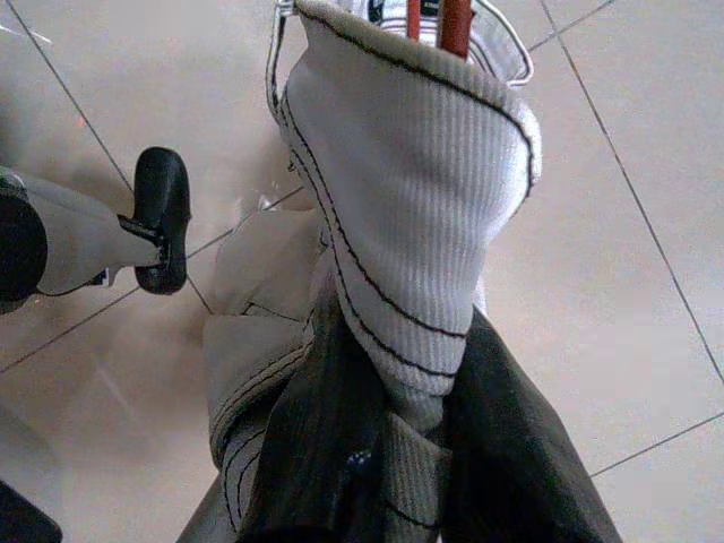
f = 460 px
Which sits further from the lens, the point at column 58, row 524 or the white ribbed garment near column 419, row 215? -> point at column 58, row 524
At what distance from the camera does the point at column 569, row 231 appear (cm)? -> 63.3
How far do you reckon the point at column 46, row 114 is from the white ribbed garment near column 419, row 215 (cm)? -> 70.7
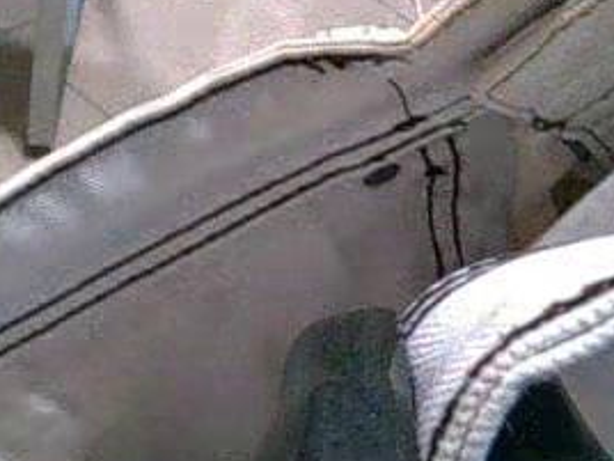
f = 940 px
Which sits further from the lens, the point at column 594, row 338 or the point at column 454, row 223? -> point at column 454, row 223
At what distance from the camera does the waistband near column 507, row 347 appear (cm)? -> 6.6
How far do you reckon the point at column 594, row 338 is from the waistband near column 507, row 347 (cm)? -> 0.6
